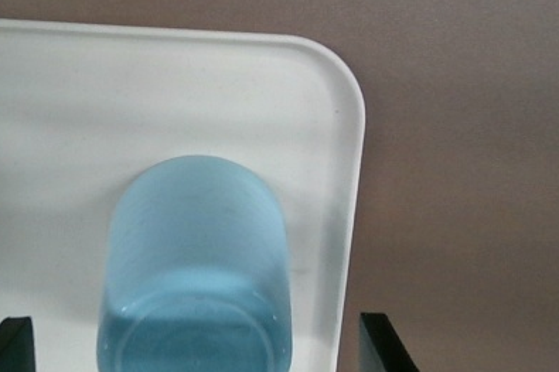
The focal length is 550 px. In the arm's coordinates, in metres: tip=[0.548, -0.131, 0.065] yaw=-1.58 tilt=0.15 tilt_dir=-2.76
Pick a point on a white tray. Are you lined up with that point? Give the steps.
White tray: at (4, 132)
Going straight down, the gripper lands at: (199, 325)
Gap right in the picture ≈ -0.076 m
Gap up in the picture ≈ 0.045 m
Picture right, in the arm's axes = (cos(yaw), sin(yaw)) = (cos(-1.58), sin(-1.58)) = (-0.009, -1.000)
Picture up, in the arm's axes = (-sin(yaw), cos(yaw)) = (1.000, -0.009)
Move = gap right * picture right + gap up * picture up = -0.076 * (-0.009, -1.000) + 0.045 * (1.000, -0.009) = (0.046, 0.076) m
New position = tip + move = (0.548, -0.131) + (0.046, 0.076) = (0.594, -0.055) m
Distance to move = sqrt(0.046^2 + 0.076^2) = 0.089 m
Lined up (within 0.02 m)? 0.089 >= 0.02, so no
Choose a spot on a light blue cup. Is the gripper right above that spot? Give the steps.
Light blue cup: at (196, 323)
Going straight down, the gripper lands at: (199, 325)
Gap right in the picture ≈ -0.001 m
Gap up in the picture ≈ 0.013 m
Picture right, in the arm's axes = (cos(yaw), sin(yaw)) = (cos(-1.58), sin(-1.58)) = (-0.009, -1.000)
Picture up, in the arm's axes = (-sin(yaw), cos(yaw)) = (1.000, -0.009)
Move = gap right * picture right + gap up * picture up = -0.001 * (-0.009, -1.000) + 0.013 * (1.000, -0.009) = (0.013, 0.001) m
New position = tip + move = (0.548, -0.131) + (0.013, 0.001) = (0.561, -0.130) m
Distance to move = sqrt(0.013^2 + 0.001^2) = 0.013 m
Lined up (within 0.02 m)? 0.013 < 0.02, so yes
